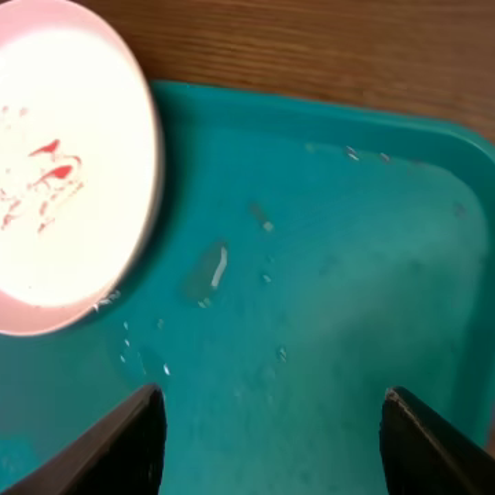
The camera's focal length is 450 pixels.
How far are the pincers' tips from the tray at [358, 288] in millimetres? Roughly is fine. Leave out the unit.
119
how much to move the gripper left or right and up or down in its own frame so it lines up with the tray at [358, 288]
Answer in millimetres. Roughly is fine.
right 39; down 32
